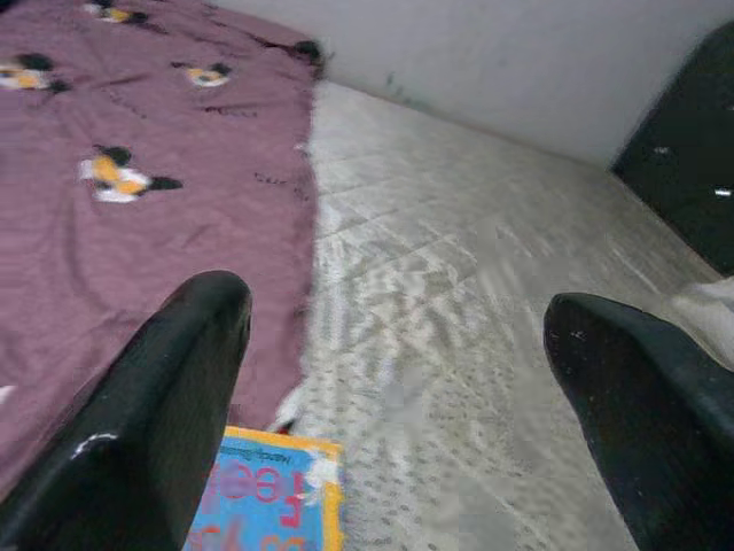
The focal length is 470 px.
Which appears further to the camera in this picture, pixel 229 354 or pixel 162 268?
pixel 162 268

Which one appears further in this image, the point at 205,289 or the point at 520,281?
the point at 520,281

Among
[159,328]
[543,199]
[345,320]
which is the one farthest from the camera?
[543,199]

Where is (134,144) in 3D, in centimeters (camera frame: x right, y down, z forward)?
(-36.5, -20.3, 71.6)

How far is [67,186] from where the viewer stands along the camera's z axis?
0.587 m

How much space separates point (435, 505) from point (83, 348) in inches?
13.47

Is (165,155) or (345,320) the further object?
(165,155)

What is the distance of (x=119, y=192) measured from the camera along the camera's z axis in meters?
0.617

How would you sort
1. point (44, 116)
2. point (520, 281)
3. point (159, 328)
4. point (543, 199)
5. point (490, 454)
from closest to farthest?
point (159, 328) < point (490, 454) < point (44, 116) < point (520, 281) < point (543, 199)

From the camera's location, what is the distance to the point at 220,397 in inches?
3.38

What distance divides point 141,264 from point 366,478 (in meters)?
0.341

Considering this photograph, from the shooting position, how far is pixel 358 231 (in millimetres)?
783

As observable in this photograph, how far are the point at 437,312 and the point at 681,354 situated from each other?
61.6 cm

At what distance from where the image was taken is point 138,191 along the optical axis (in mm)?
633

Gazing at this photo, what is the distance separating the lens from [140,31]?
102.1 centimetres

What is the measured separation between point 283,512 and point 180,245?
1.140 ft

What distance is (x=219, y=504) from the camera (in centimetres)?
35.9

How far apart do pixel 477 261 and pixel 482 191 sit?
32.5 centimetres

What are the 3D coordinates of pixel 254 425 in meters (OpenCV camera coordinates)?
(-0.108, 0.138, 0.428)

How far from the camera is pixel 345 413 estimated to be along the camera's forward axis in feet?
1.627

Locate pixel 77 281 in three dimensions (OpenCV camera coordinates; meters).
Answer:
(-0.303, 0.006, 0.479)

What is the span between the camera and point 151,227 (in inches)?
23.13
